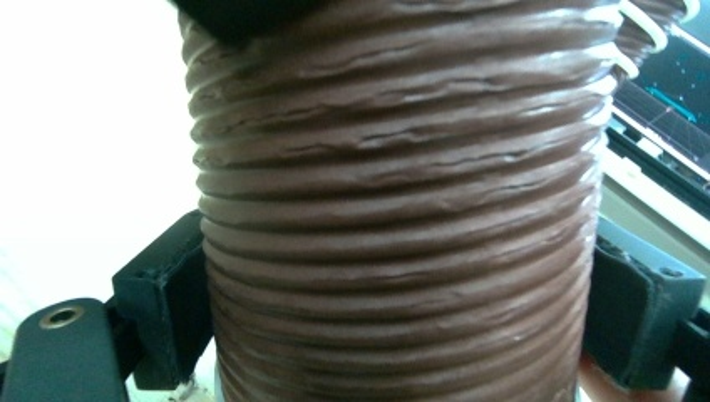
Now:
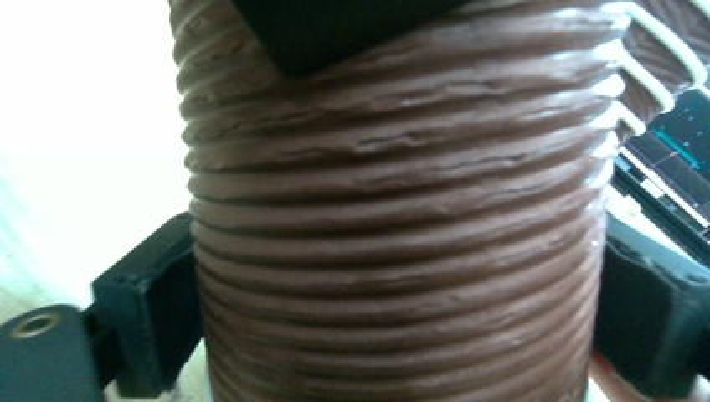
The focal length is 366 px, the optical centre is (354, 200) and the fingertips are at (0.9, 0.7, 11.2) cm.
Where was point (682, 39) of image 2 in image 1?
[643, 9]
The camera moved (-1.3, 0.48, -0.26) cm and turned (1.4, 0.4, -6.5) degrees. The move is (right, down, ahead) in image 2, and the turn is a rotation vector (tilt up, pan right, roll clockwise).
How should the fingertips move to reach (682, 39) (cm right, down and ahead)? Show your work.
Match in image 1: (643, 9)
Lens distortion: small
Corrected for the turn = (643, 9) rotated by (-1.4, -0.4, 6.5) degrees = (655, 54)
Disparity in x = 655 - 682 = -27 px
Pixels from centre = 655 - 354 = 301 px
Depth = (focal length * move right - pixels from centre * move ahead) / disparity = (366 * (-1.3) - 301 * (-0.26)) / (-27) = (-475.8 - (-78.26)) / (-27) = -397.54 / (-27) = 14.7 cm
Right of the camera = (x - centre x) * depth / focal length = (682 - 354) * 14.7 / 366 = 13.2 cm
Down from the camera = (y - centre y) * depth / focal length = (39 - 200) * 14.7 / 366 = -6.5 cm
Offset = (right, down, depth) - fingertips = (13.2, -6.5, 14.7) - (0.9, 0.7, 11.2) = (12.3, -7.2, 3.5) cm
Is that point where the fingertips would close? no
